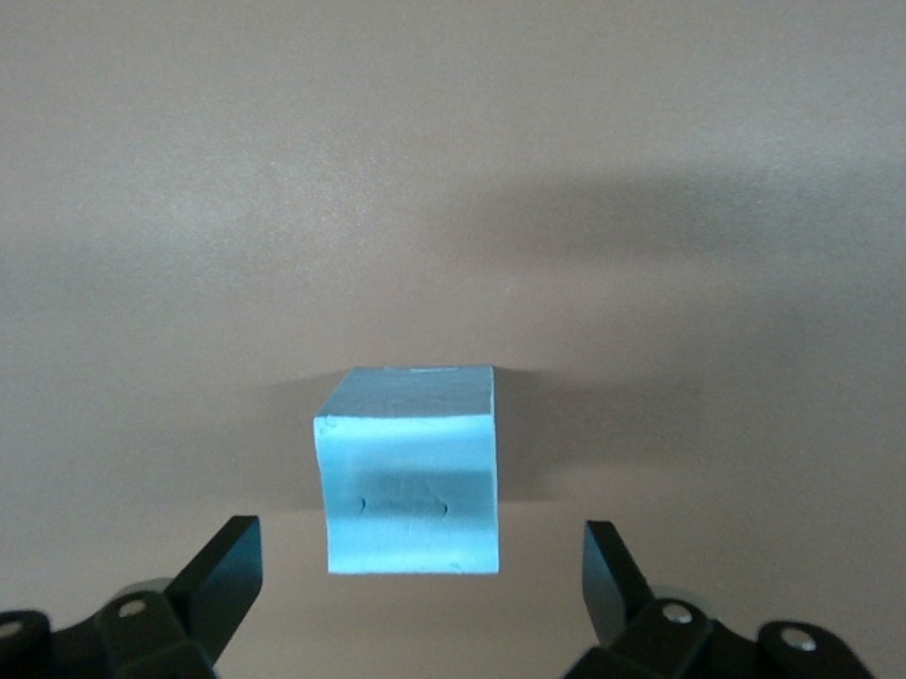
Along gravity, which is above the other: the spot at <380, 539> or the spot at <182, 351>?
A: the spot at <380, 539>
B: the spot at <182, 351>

A: the spot at <380, 539>

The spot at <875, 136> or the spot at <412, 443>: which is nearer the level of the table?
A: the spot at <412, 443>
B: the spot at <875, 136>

B: the spot at <875, 136>

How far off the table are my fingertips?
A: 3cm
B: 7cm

B: 7cm

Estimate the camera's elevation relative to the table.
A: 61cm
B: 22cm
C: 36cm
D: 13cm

B: 22cm

